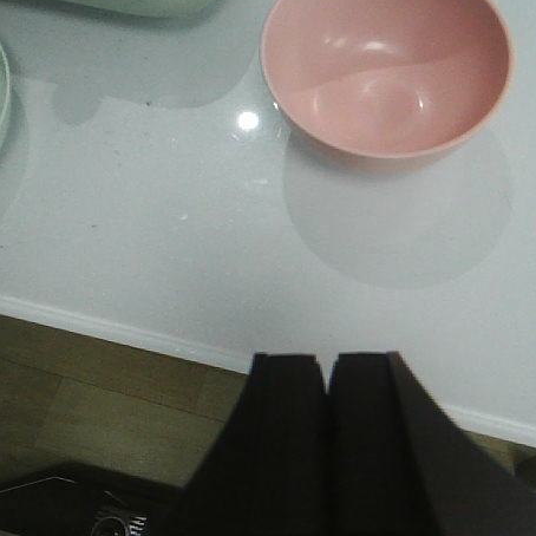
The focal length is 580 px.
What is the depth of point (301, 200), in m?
0.343
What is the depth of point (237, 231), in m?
0.334
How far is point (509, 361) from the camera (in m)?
0.306
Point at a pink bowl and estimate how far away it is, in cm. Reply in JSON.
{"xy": [386, 64], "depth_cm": 36.2}
